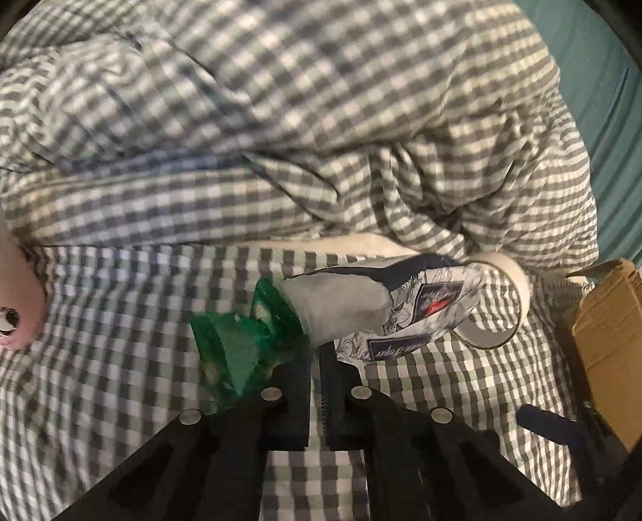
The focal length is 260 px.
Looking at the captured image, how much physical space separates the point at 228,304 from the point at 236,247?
0.177 ft

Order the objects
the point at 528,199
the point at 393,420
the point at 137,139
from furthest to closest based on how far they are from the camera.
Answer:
the point at 528,199 > the point at 137,139 > the point at 393,420

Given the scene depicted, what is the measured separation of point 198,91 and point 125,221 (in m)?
0.111

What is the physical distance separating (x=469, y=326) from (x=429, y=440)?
19.7 centimetres

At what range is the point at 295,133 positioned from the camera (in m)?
0.160

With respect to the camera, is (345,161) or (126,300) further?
(345,161)

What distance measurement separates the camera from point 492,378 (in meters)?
0.183

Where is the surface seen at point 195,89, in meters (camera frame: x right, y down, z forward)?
(-0.071, -0.100, 0.114)

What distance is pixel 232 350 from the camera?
5.18 inches

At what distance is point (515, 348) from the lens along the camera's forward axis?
0.214 m

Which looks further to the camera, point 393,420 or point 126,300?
point 126,300

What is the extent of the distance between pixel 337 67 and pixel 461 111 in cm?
10.8

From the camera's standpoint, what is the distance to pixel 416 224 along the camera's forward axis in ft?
0.831

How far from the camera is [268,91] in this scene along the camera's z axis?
131mm

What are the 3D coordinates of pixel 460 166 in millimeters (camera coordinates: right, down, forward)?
(129, -88, 206)

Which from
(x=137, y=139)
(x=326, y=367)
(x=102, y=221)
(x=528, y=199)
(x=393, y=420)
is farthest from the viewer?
(x=528, y=199)

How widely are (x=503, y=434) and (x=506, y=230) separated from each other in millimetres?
203

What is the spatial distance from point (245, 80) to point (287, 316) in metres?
0.140

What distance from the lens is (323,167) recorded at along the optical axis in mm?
199

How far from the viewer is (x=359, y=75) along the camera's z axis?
5.47 inches

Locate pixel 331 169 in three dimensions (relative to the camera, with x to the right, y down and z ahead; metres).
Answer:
(0.009, -0.073, 0.203)

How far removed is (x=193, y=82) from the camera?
112mm
